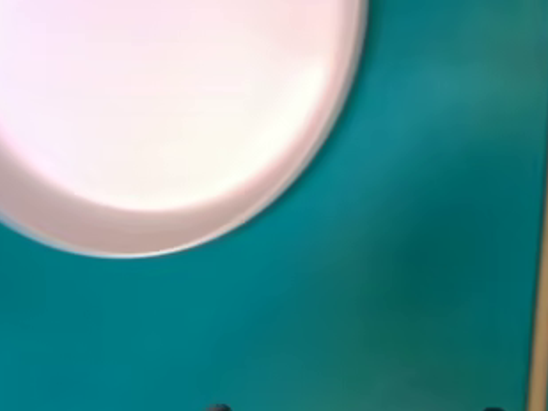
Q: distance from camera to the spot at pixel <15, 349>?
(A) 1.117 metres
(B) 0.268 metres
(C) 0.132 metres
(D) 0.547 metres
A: B
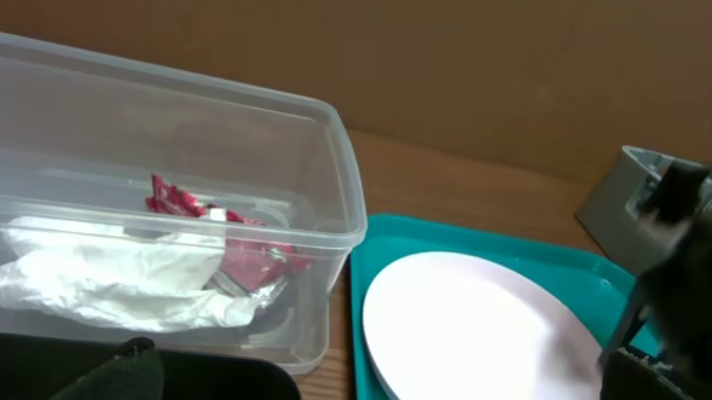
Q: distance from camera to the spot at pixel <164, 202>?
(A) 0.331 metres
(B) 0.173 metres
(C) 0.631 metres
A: A
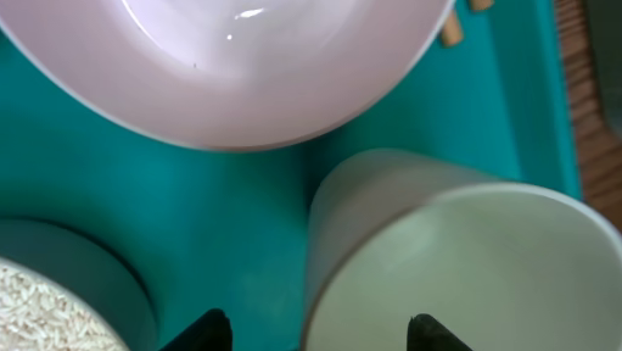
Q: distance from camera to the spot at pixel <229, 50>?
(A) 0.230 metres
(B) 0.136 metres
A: B
